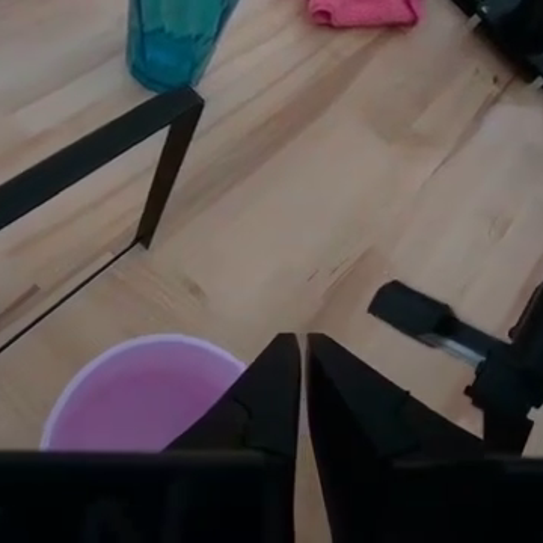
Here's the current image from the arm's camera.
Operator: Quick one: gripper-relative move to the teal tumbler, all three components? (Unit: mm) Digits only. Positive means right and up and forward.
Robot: -68, 103, 276
